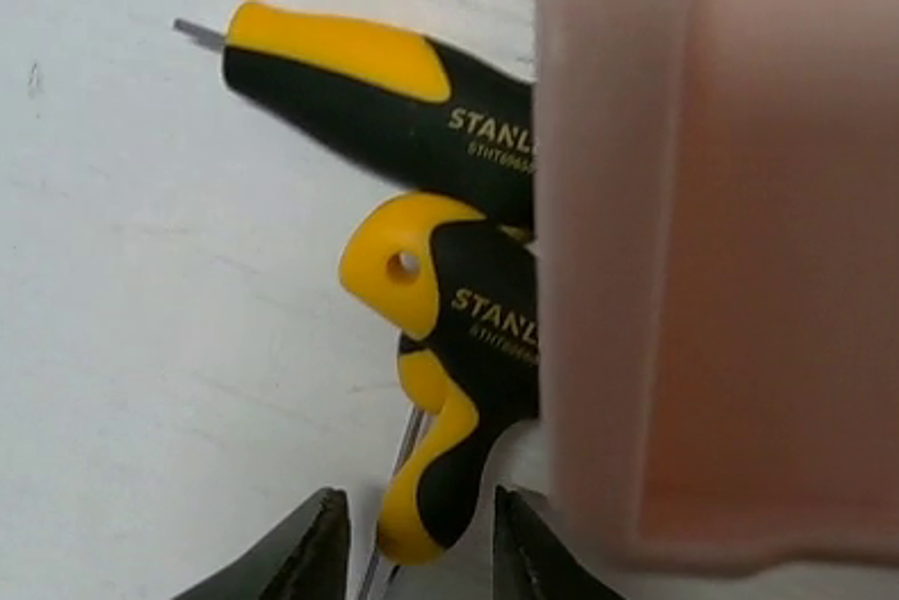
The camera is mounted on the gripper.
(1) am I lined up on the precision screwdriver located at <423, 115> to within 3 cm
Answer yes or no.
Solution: No.
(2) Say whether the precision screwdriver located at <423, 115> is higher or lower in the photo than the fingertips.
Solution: Higher.
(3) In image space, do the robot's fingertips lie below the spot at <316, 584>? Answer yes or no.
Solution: No.
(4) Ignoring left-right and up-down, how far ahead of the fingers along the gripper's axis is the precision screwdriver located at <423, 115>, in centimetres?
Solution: 3.4
